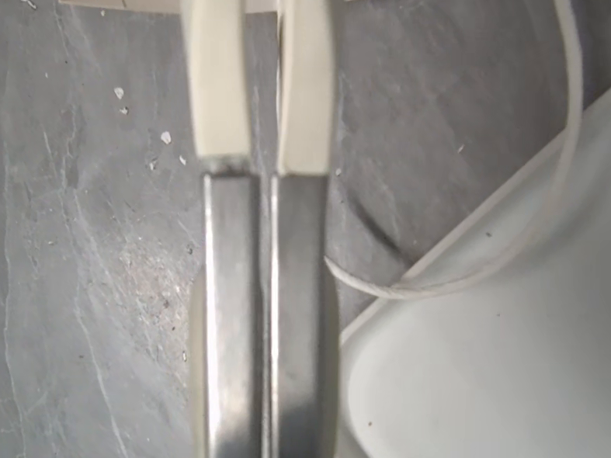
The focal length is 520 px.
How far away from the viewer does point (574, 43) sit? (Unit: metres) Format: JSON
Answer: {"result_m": 0.180}
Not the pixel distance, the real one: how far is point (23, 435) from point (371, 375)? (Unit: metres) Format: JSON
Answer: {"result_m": 0.163}
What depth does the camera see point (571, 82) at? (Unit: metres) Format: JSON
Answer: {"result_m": 0.177}
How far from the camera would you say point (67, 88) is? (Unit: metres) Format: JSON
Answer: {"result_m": 0.221}
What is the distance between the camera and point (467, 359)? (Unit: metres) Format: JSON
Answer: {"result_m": 0.182}
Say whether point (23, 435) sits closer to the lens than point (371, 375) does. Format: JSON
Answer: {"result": false}
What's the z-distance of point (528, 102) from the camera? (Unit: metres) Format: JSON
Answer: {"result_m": 0.183}
